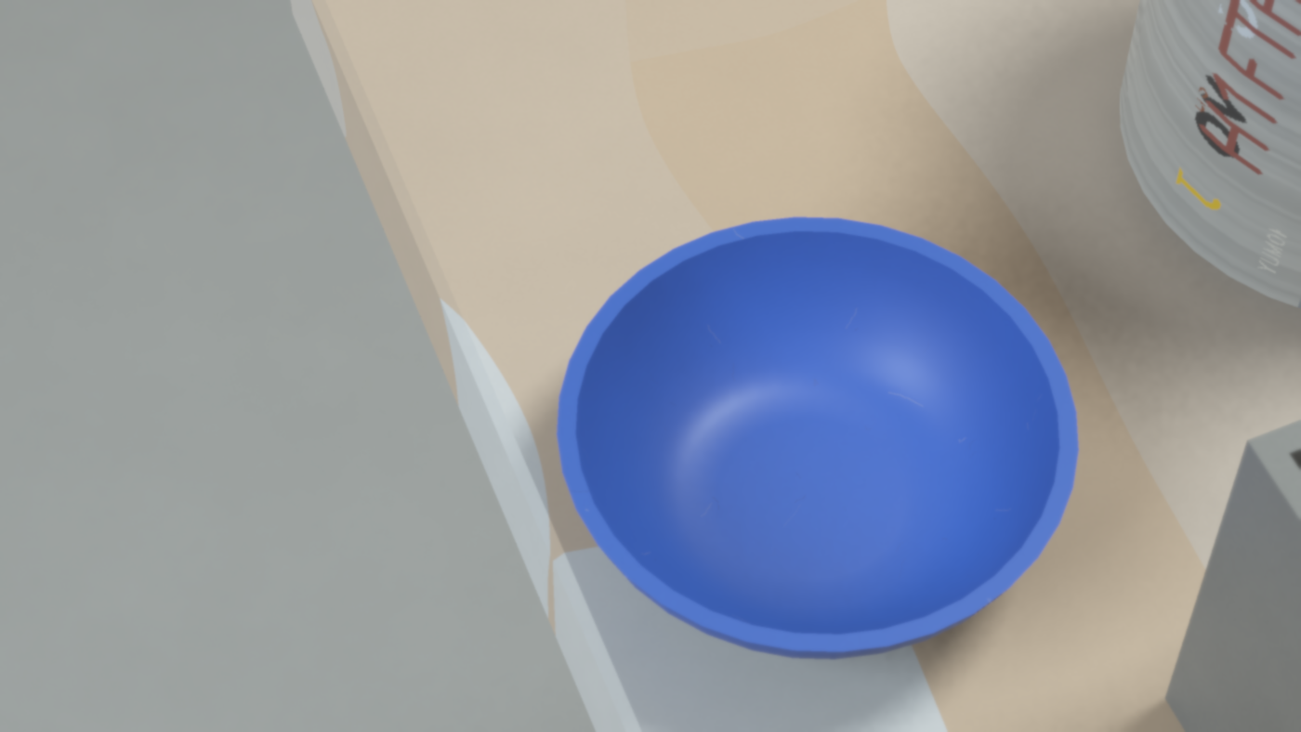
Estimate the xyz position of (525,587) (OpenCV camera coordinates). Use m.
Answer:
(-0.057, 0.102, 1.322)

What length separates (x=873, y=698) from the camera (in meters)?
0.458

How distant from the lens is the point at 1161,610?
468mm

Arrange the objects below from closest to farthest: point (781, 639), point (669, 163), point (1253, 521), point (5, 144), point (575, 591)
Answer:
1. point (1253, 521)
2. point (781, 639)
3. point (575, 591)
4. point (669, 163)
5. point (5, 144)

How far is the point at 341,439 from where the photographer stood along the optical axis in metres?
1.368

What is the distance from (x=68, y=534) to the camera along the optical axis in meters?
1.337

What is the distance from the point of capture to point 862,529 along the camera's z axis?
47.1 cm

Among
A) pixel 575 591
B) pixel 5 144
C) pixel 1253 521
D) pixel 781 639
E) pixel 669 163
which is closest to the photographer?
pixel 1253 521

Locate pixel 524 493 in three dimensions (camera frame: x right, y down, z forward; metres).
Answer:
(-0.021, 0.021, 0.482)

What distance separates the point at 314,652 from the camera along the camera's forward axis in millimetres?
1302

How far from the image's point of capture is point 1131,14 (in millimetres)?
541

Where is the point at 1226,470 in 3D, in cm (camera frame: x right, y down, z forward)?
(9.7, 1.8, 48.3)

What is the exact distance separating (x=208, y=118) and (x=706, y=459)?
1.038 m

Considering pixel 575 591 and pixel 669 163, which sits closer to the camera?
pixel 575 591

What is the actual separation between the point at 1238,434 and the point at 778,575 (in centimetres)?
8.5

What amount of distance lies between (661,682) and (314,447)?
92.0cm

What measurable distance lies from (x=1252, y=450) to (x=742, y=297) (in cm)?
11.3

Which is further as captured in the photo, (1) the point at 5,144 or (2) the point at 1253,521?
(1) the point at 5,144

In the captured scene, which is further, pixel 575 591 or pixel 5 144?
pixel 5 144

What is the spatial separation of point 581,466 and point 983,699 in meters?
0.074

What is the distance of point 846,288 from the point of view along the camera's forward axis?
0.484 metres

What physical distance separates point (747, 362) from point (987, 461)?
0.044 metres

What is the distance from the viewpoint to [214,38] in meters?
1.511
